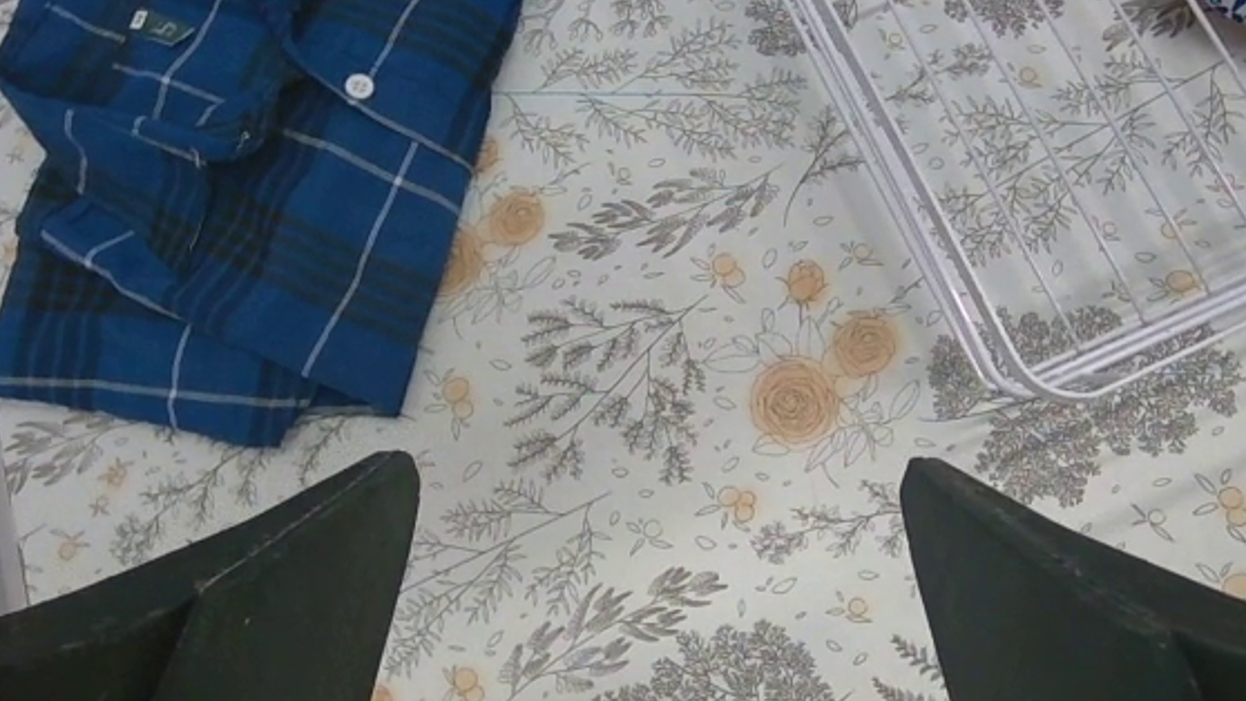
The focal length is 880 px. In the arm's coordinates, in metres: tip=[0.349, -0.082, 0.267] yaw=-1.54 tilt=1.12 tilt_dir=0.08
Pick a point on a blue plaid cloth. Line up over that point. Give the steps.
Blue plaid cloth: at (248, 59)
Going straight down, the gripper lands at: (719, 542)
Offset right in the picture ≈ -0.222 m
Offset up in the picture ≈ 0.227 m
Picture right, in the arm's axes = (cos(yaw), sin(yaw)) = (cos(-1.54), sin(-1.54)) = (0.031, -1.000)
Picture up, in the arm's axes = (-sin(yaw), cos(yaw)) = (1.000, 0.031)
Move = offset right × picture right + offset up × picture up = -0.222 × (0.031, -1.000) + 0.227 × (1.000, 0.031) = (0.220, 0.229) m
Target = tip + move = (0.349, -0.082) + (0.220, 0.229) = (0.569, 0.147) m
Length of the move = √(0.220² + 0.229²) = 0.318 m
Lined up before moving (within 0.02 m)? 0.318 ≥ 0.02, so no
